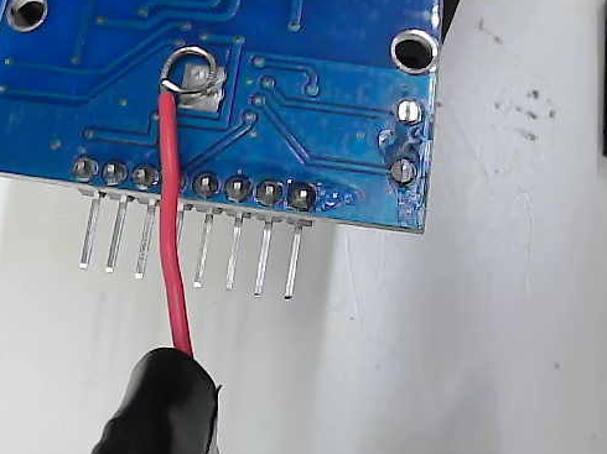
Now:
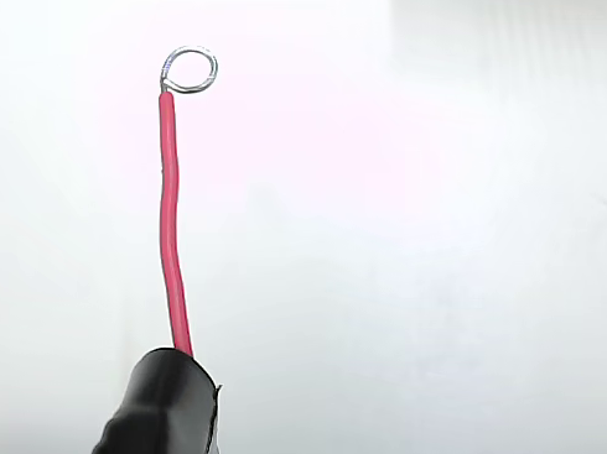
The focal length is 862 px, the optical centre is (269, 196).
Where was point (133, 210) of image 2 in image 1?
out of view
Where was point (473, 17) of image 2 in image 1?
[92, 299]
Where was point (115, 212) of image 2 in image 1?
out of view
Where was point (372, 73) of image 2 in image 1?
out of view
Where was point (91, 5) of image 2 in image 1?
out of view
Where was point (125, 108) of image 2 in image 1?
out of view
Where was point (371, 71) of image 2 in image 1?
out of view
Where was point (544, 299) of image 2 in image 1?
out of view
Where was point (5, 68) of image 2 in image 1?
out of view
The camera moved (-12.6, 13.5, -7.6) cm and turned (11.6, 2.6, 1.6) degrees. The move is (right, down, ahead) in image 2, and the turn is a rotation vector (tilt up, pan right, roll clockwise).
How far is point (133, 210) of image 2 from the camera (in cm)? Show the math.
Match in image 1: out of view, so can't triangulate
Estimated depth ≈ 25.6 cm
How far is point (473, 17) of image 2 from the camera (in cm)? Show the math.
Match in image 1: (92, 299)
Lens distortion: too large to triangulate
Estimated depth ≈ 28.5 cm
